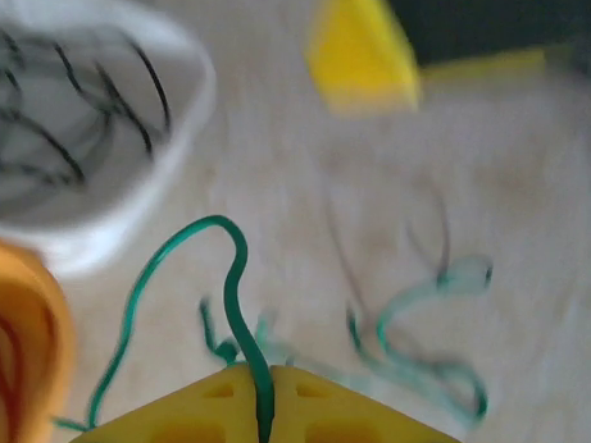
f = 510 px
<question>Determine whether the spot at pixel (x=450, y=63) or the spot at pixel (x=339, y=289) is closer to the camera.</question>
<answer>The spot at pixel (x=450, y=63).</answer>
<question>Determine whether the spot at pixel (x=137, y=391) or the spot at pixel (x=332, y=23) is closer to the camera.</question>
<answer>The spot at pixel (x=332, y=23).</answer>
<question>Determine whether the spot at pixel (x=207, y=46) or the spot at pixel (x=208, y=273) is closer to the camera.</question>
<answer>The spot at pixel (x=208, y=273).</answer>
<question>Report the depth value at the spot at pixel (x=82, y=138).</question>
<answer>0.306 m.</answer>
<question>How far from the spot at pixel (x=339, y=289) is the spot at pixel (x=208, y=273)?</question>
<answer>0.078 m.</answer>
